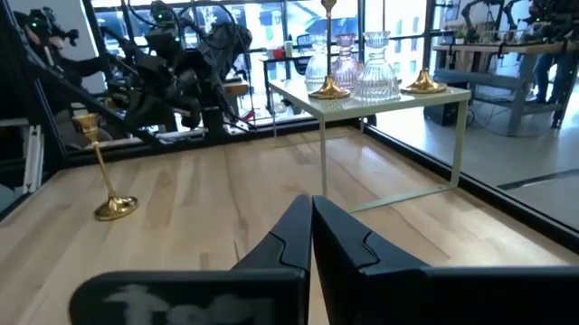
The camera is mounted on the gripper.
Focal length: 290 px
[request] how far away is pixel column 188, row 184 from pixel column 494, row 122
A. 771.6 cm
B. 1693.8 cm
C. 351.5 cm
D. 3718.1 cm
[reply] C. 351.5 cm
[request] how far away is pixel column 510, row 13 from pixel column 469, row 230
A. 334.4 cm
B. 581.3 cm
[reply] A. 334.4 cm
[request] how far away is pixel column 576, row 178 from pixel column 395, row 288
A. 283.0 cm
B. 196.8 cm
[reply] A. 283.0 cm
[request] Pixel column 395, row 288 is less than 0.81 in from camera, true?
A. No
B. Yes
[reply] A. No
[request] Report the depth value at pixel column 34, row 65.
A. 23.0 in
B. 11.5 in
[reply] A. 23.0 in
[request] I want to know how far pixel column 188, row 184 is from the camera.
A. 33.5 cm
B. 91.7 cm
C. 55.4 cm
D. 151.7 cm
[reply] C. 55.4 cm
